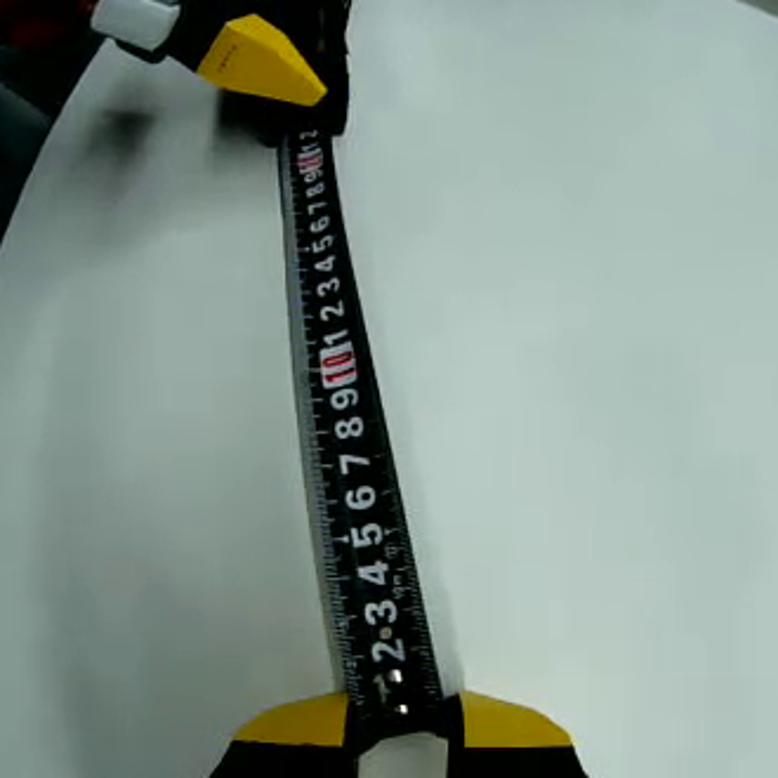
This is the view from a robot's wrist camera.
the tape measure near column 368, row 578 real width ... 1 in
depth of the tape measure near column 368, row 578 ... 5 in
